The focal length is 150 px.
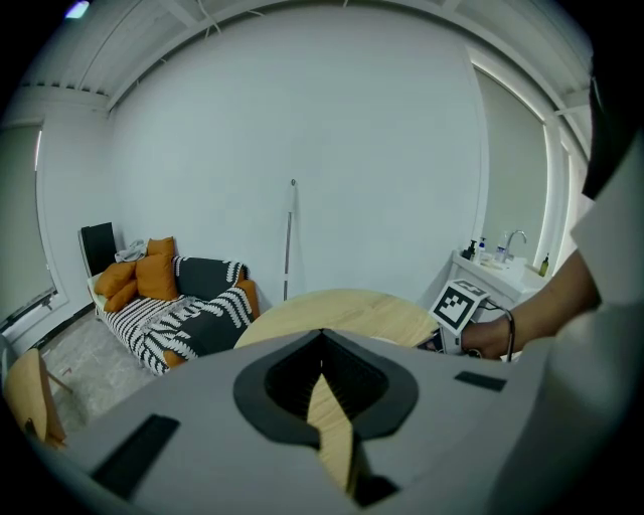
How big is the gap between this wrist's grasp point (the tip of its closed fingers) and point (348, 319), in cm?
33.0

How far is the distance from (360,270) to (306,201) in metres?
0.492

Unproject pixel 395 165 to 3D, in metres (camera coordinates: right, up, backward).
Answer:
(0.384, 0.478, -0.674)

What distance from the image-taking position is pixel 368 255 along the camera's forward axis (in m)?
0.840

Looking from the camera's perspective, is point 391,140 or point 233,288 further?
point 233,288

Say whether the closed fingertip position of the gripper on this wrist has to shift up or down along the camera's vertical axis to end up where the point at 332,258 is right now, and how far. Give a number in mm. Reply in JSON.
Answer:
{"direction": "up", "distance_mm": 49}

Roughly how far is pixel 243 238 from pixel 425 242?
109.1cm

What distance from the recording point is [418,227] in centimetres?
76.3

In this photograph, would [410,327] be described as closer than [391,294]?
Yes

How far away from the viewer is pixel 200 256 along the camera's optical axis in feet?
3.085

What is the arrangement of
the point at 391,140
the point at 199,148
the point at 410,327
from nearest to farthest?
the point at 410,327
the point at 391,140
the point at 199,148

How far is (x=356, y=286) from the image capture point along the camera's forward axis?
2.974 ft

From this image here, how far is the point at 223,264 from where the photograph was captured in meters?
0.883

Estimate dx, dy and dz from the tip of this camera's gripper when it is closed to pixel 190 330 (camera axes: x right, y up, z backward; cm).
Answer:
(-52.2, -23.4, -34.0)

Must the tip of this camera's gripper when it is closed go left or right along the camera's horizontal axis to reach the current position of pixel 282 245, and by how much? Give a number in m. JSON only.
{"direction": "left", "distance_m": 0.240}

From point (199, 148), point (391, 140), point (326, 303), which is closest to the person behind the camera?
point (326, 303)

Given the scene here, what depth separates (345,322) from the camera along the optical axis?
1.302 feet

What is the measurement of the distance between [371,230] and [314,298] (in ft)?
1.642

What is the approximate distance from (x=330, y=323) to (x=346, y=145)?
31.74 inches

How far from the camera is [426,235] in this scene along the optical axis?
771mm

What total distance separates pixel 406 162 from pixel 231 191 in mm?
988

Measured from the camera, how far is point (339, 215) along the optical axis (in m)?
0.785

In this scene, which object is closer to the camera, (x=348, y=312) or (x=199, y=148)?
(x=348, y=312)

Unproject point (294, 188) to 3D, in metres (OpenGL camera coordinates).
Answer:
(-0.147, 0.364, -0.757)

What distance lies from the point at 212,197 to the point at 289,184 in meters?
0.515

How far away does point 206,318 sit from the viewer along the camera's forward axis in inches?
21.23

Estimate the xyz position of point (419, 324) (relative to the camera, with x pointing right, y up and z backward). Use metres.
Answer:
(0.277, -0.193, -0.371)
